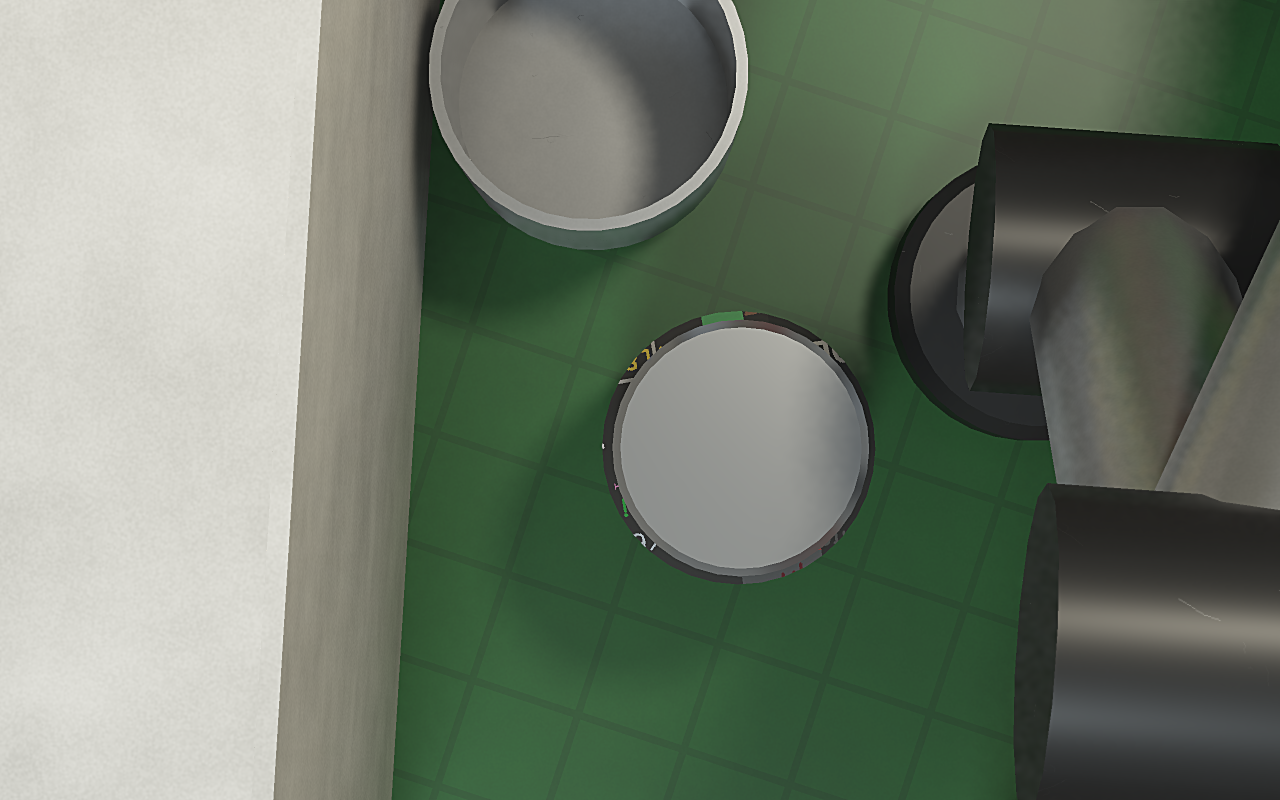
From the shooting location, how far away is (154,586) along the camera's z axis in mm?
629

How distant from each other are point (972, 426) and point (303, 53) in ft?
1.152

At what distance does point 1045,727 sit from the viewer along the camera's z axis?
585mm

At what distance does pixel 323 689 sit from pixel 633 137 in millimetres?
278

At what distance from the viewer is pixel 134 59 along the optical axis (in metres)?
0.630

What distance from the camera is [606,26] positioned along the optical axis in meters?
0.954

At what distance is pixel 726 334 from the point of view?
851mm

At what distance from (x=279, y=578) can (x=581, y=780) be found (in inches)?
13.35

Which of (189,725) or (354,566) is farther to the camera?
(354,566)

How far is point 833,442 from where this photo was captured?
85.1 cm

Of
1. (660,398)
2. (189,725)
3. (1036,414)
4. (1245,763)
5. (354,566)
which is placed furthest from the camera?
(1036,414)

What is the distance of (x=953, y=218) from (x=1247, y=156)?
0.180m

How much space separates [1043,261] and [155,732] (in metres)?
0.226

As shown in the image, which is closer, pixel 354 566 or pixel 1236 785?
pixel 1236 785

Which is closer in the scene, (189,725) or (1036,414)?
(189,725)

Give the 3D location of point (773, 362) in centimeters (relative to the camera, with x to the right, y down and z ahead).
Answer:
(3.3, -0.9, 85.1)

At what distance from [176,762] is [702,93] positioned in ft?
1.227

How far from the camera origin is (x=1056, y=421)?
0.684 metres

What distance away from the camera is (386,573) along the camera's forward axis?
884 millimetres

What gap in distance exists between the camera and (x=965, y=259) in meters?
0.922

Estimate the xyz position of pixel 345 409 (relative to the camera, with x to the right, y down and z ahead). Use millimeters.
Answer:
(-63, 2, 732)

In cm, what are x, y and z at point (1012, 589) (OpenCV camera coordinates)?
(10.5, 5.3, 95.7)

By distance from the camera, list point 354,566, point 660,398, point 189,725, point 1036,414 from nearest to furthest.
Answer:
point 189,725 < point 354,566 < point 660,398 < point 1036,414
